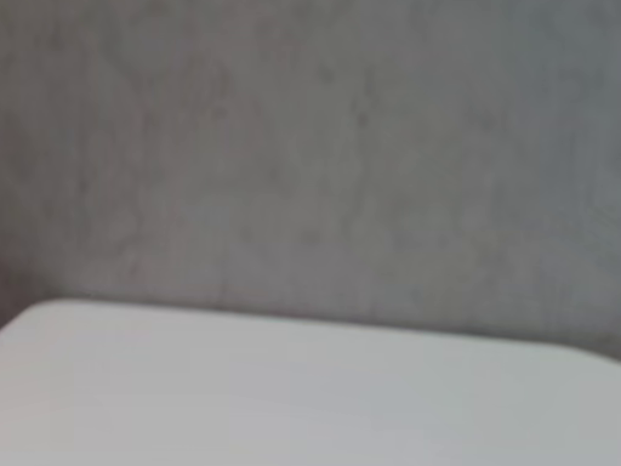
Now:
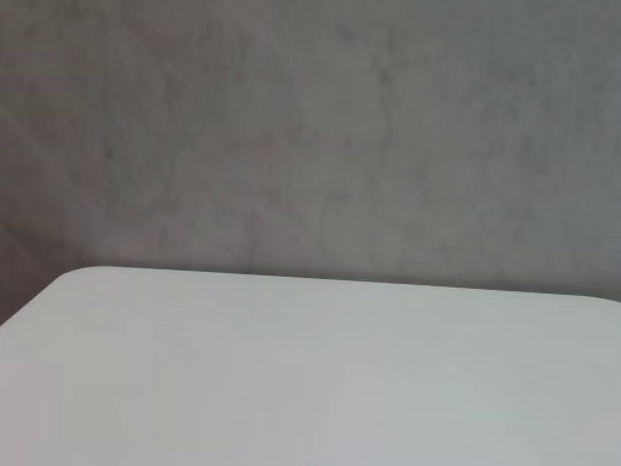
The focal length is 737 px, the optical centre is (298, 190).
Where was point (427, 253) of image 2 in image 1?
[399, 295]
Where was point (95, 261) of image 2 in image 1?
[62, 293]
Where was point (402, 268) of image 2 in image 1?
[373, 310]
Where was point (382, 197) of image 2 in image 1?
[356, 238]
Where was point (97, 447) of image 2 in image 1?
out of view
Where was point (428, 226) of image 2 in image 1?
[401, 268]
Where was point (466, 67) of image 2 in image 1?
[442, 112]
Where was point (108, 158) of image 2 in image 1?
[81, 189]
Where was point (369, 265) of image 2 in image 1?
[340, 306]
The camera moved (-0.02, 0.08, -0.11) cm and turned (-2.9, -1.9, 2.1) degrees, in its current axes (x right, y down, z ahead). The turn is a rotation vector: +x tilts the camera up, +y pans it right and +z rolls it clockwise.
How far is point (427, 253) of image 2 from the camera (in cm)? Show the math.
In image 1: (399, 295)
Lens distortion: small
Without the rotation = (399, 295) rotated by (2.9, 1.9, -2.1) degrees = (426, 253)
Disparity in x = 426 - 427 = -1 px, too small to triangulate
Depth ≈ 54.3 cm
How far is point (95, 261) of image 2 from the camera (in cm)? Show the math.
In image 1: (62, 293)
Lens distortion: small
Without the rotation = (62, 293) rotated by (2.9, 1.9, -2.1) degrees = (93, 262)
Disparity in x = 93 - 95 = -2 px, too small to triangulate
Depth ≈ 57.5 cm
